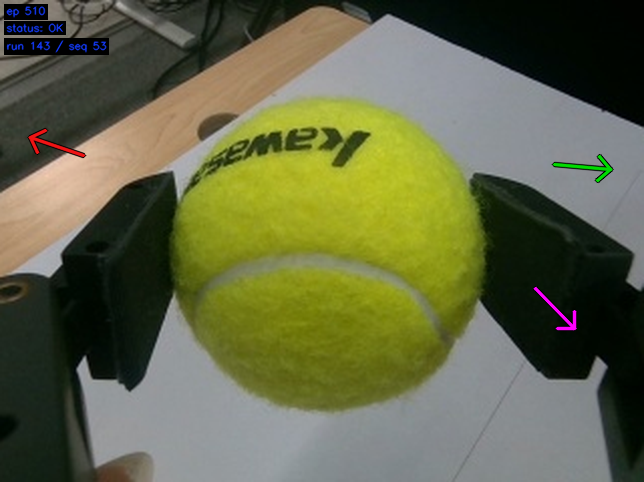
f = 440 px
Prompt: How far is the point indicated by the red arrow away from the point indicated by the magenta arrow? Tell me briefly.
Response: Around 156.3 cm.

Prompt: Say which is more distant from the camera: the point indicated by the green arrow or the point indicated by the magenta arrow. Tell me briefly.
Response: The point indicated by the green arrow is the more distant one.

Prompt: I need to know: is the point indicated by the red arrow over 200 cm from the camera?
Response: No.

